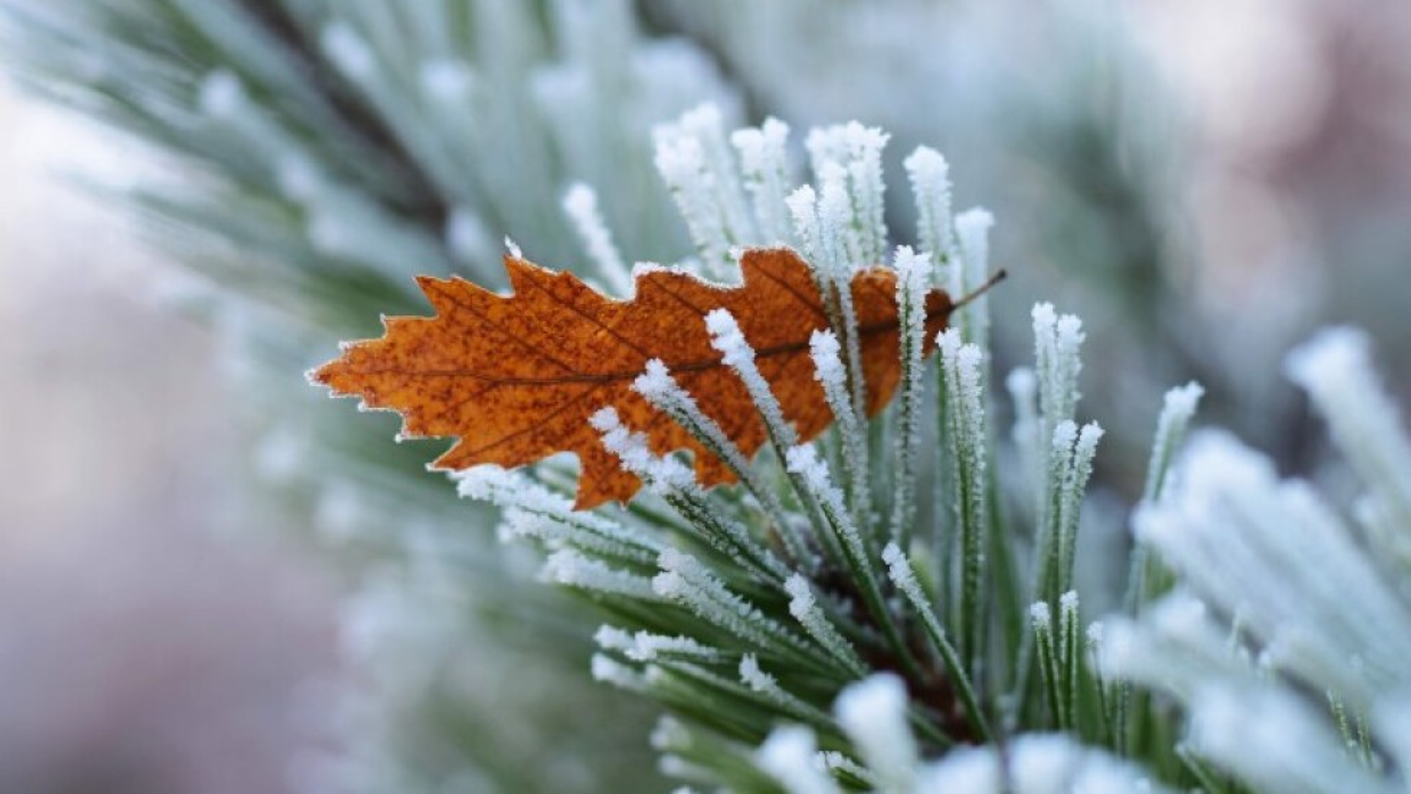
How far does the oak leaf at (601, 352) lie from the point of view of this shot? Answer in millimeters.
Its depth is about 243 mm.
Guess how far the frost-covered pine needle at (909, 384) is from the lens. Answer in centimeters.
The camera is 24.3 cm from the frost-covered pine needle at (909, 384).
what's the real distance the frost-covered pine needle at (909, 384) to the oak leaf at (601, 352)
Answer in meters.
It's about 0.039 m.
